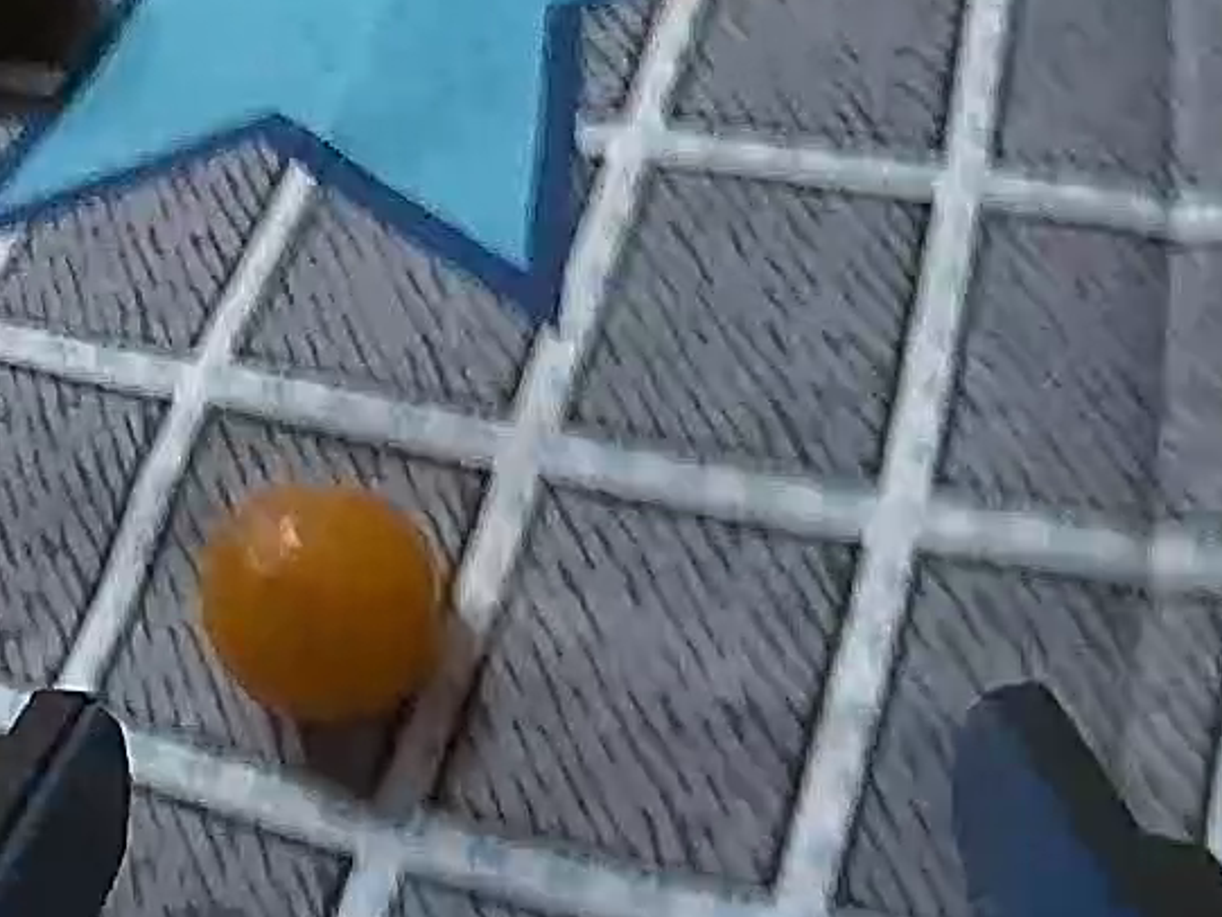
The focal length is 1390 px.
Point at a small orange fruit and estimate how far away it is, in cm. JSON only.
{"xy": [324, 590], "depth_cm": 12.3}
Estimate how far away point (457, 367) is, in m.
0.15
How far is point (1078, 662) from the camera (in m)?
0.12
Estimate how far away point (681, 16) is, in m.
0.17
